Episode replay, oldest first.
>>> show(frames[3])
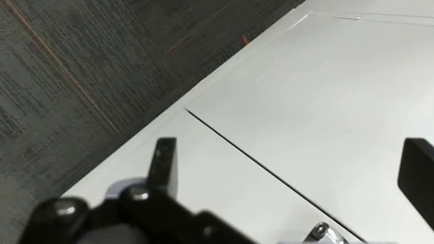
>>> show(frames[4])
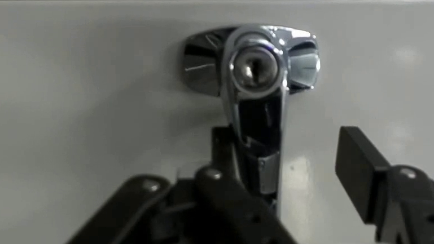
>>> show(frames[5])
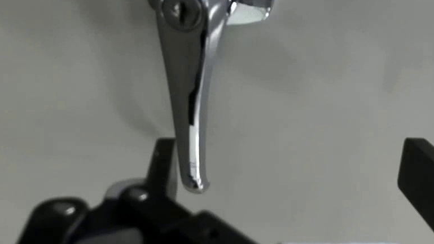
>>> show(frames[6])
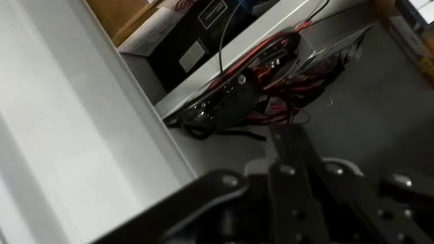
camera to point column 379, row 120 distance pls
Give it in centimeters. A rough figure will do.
79 centimeters.
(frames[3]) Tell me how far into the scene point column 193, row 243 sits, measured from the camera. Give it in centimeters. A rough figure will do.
9 centimeters.
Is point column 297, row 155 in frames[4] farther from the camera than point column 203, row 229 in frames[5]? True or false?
True.
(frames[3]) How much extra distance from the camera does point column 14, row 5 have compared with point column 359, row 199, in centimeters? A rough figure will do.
50 centimeters.
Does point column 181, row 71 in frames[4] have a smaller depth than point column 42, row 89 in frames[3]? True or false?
True.
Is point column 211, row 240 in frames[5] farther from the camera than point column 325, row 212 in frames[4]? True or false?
False.
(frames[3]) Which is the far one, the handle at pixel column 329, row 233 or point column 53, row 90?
Point column 53, row 90.
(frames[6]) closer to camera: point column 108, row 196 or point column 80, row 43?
Point column 108, row 196.
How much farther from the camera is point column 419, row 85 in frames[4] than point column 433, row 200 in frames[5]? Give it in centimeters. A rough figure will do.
4 centimeters.
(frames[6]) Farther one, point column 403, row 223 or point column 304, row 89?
Point column 304, row 89.
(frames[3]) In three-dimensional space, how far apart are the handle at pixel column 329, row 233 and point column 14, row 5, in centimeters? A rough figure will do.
94 centimeters.
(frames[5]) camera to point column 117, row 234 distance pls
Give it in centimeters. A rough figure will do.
11 centimeters.
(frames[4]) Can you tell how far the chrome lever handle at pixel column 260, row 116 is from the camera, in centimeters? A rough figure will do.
14 centimeters.
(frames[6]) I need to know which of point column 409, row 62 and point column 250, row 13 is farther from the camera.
Point column 409, row 62.
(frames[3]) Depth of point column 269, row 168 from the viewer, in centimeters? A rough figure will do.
68 centimeters.
